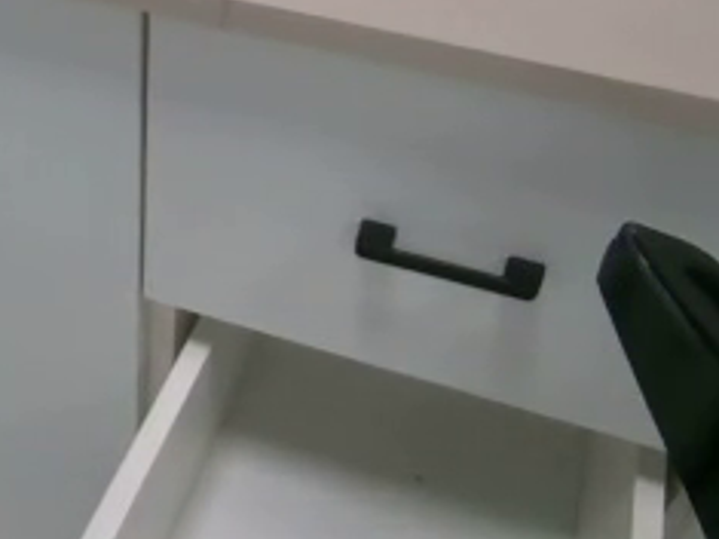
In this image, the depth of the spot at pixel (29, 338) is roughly 69 cm.
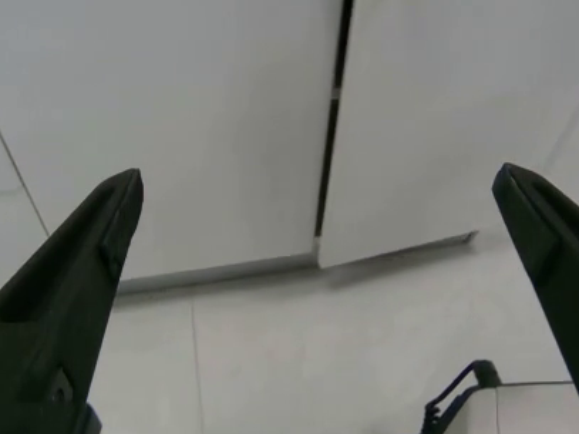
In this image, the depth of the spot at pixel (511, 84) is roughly 62 cm.
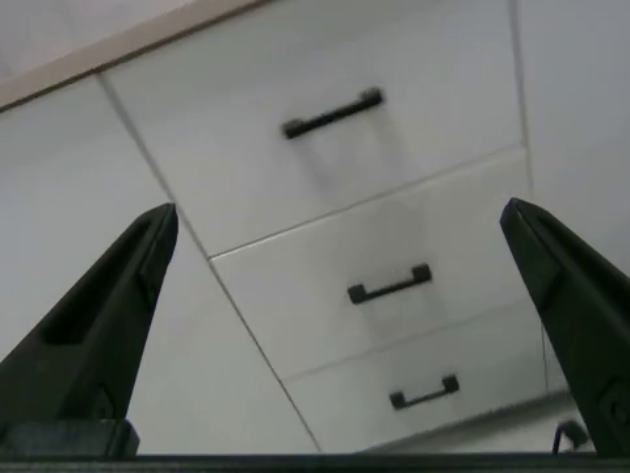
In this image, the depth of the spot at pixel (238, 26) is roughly 38 cm.
